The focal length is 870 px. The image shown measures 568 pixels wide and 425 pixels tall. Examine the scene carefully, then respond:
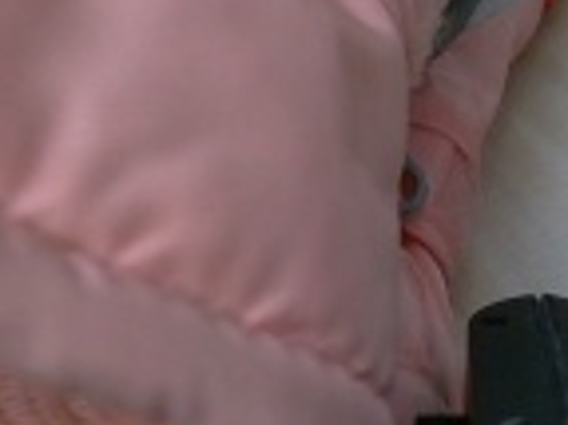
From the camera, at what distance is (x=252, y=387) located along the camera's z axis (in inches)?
3.06

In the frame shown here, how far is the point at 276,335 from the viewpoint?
79 millimetres

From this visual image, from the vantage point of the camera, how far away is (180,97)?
0.244 ft

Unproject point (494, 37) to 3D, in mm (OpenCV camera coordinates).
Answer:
(35, -29, 143)

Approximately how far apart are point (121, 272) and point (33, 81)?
1.6 centimetres

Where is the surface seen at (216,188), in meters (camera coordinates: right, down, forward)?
(-0.005, -0.002, 0.075)

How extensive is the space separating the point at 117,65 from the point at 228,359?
0.085 ft

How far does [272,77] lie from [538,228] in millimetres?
82

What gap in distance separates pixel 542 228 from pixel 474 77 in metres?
0.03

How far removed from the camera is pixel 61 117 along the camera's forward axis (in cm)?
7.3

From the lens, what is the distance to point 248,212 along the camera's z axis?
2.96 inches

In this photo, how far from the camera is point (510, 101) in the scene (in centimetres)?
15.9

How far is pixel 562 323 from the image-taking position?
9.2 centimetres

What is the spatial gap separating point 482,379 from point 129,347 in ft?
0.11

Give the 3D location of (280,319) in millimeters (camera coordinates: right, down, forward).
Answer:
(0, 10, 78)

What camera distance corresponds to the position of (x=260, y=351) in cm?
7.8

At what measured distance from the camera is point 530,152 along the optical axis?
0.499 ft

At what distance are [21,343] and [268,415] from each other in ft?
0.07
